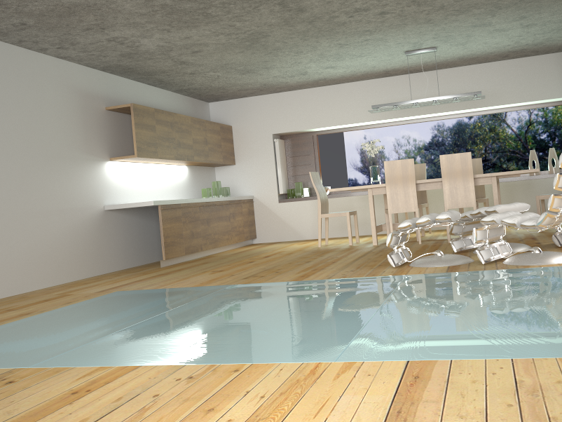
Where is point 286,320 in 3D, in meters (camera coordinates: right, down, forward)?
(0.03, 0.59, 3.39)

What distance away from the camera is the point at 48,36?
19.9ft

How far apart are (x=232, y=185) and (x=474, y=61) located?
14.3 ft

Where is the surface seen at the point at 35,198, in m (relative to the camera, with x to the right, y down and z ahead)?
(-2.48, -0.13, 6.39)

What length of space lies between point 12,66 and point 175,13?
1816 mm

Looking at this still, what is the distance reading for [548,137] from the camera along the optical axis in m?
9.32

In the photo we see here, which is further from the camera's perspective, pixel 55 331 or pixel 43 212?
pixel 43 212

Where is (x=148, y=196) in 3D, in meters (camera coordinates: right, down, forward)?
(-1.78, -0.20, 8.49)

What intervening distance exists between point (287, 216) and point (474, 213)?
4.88m

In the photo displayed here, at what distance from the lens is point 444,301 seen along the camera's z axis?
349 cm

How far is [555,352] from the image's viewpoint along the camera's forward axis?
7.39 feet

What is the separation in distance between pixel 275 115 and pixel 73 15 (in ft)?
16.6

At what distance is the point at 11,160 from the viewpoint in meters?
6.12

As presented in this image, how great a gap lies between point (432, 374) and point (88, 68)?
6.38 m

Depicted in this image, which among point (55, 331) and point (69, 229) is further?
point (69, 229)

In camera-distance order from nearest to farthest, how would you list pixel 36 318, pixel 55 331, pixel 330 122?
pixel 55 331 → pixel 36 318 → pixel 330 122

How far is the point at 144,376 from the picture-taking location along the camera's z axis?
2532 millimetres

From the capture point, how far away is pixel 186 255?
26.7 feet

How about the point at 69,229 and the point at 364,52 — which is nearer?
the point at 69,229

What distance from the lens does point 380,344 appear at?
264 centimetres

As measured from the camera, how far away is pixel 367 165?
10217 millimetres

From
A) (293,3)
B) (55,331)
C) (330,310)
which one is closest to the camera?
(330,310)

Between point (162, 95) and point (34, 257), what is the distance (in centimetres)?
355
